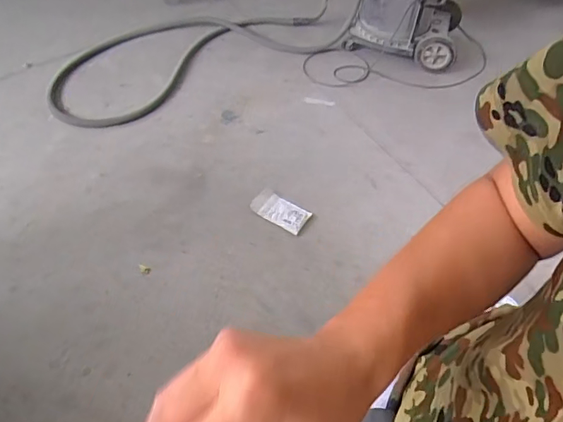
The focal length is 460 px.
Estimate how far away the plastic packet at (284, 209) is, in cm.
170.7
